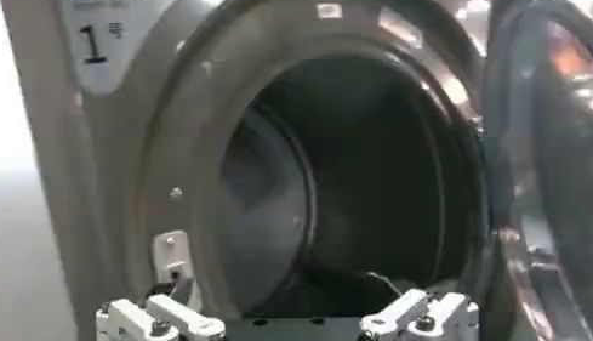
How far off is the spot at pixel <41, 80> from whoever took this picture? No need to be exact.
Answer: 428 millimetres.
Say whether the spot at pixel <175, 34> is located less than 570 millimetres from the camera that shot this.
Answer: Yes.
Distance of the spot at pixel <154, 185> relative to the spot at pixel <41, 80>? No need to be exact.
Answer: 171 millimetres.
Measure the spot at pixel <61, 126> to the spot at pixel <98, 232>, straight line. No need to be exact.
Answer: 125 millimetres.
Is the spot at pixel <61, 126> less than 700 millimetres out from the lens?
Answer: Yes.
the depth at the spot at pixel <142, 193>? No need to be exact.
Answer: 441 millimetres.
